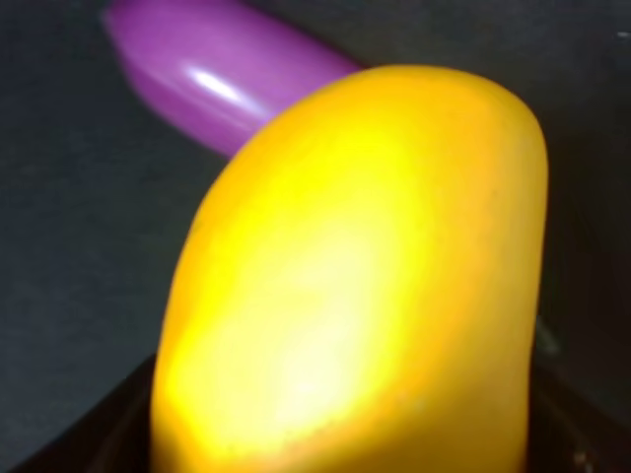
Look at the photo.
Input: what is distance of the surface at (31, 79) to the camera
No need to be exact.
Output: Roughly 23 centimeters.
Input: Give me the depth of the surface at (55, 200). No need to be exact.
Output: Roughly 23 centimeters.
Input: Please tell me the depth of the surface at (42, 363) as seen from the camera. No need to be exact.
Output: Roughly 23 centimeters.
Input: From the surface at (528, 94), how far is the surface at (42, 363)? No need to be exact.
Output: Roughly 22 centimeters.
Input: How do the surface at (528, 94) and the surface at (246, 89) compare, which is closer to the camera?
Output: The surface at (246, 89).
